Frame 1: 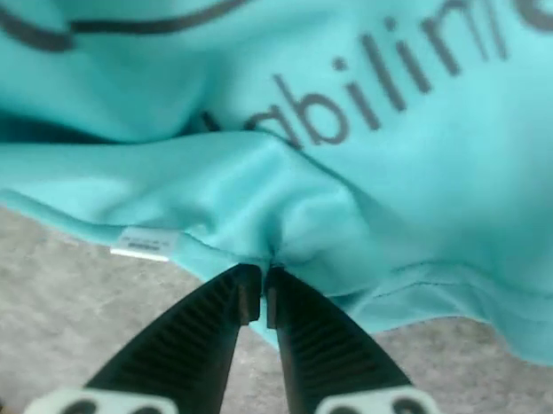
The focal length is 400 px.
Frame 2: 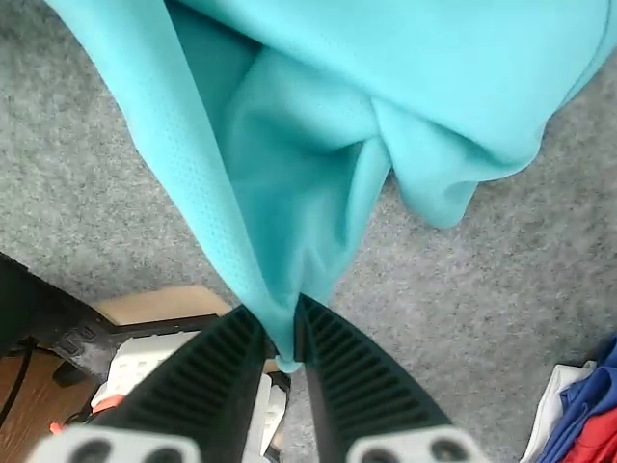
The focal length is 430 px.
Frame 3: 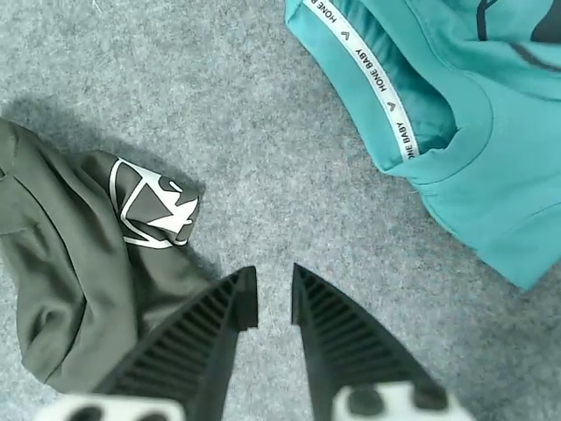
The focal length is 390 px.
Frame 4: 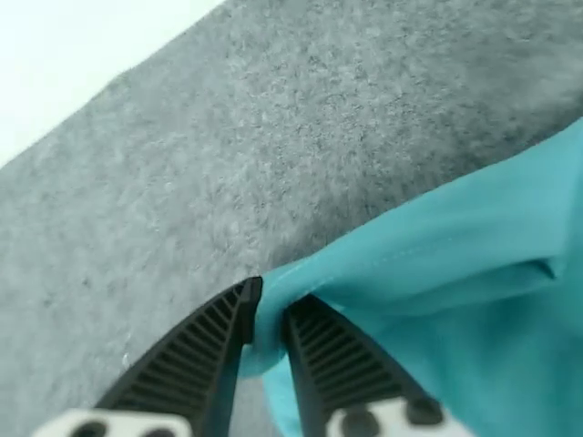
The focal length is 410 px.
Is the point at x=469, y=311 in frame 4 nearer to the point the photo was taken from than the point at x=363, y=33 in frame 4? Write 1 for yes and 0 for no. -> 1
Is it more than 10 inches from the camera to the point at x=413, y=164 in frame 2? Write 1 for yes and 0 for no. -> 0
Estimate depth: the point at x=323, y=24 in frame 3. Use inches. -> Depth: 8.8 inches.
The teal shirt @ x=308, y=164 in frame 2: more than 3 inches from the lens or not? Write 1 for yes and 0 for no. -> 1
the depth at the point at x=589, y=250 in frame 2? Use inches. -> Its depth is about 8.4 inches.
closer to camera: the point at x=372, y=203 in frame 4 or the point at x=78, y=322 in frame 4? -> It looks like the point at x=372, y=203 in frame 4 is nearer.
